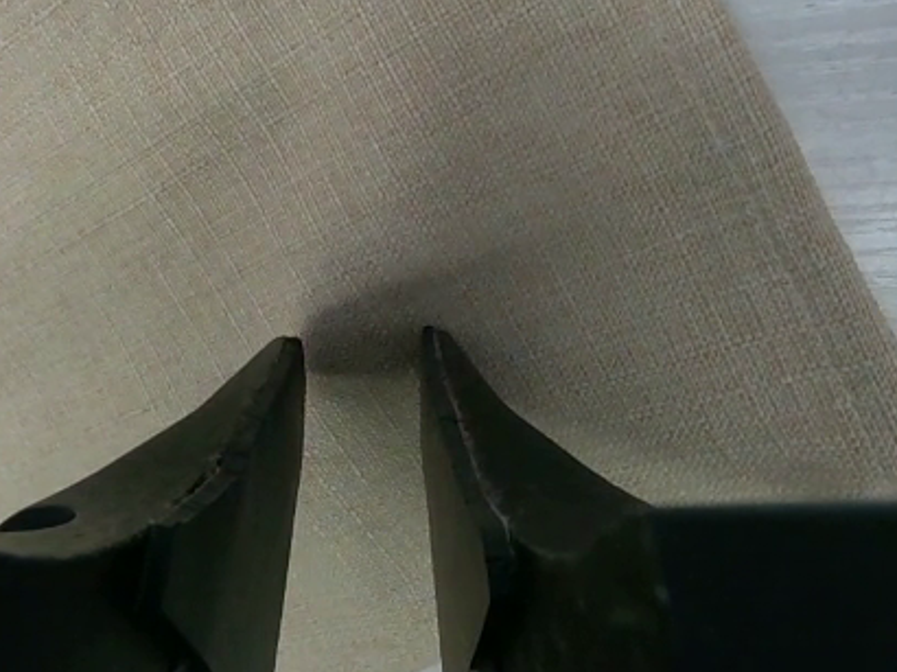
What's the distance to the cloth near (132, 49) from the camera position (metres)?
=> 0.14
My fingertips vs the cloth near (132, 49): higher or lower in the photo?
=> Lower.
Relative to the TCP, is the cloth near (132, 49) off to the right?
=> No.
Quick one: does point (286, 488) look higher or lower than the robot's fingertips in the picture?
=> Lower.
